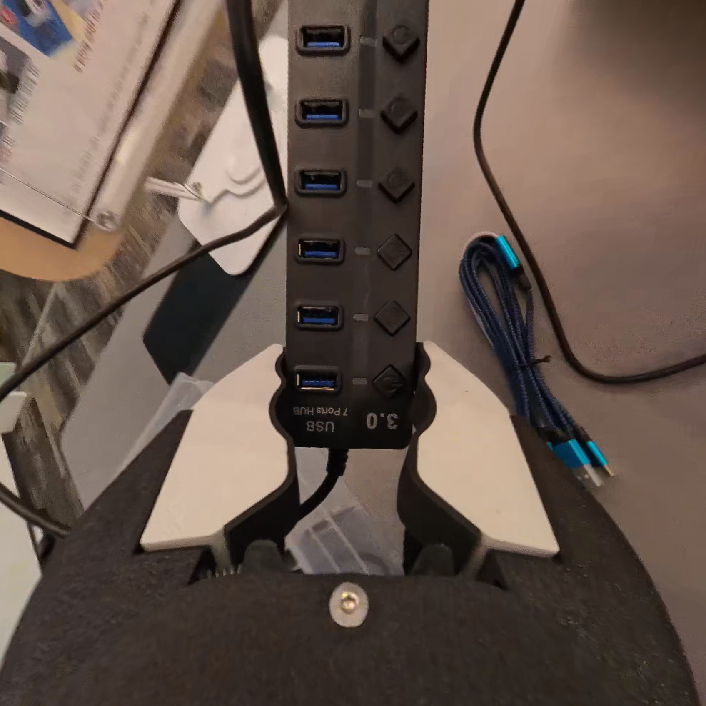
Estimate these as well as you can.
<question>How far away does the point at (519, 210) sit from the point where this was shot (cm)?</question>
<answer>about 23.9 cm</answer>
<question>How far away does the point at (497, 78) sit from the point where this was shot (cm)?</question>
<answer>about 25.7 cm</answer>
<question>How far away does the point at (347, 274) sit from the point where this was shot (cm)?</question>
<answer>about 11.6 cm</answer>
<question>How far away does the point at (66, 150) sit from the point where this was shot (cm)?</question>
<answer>about 22.5 cm</answer>
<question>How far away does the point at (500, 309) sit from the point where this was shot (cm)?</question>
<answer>about 23.6 cm</answer>
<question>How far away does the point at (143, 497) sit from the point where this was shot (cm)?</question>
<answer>about 6.6 cm</answer>
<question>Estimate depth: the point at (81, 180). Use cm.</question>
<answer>about 23.4 cm</answer>
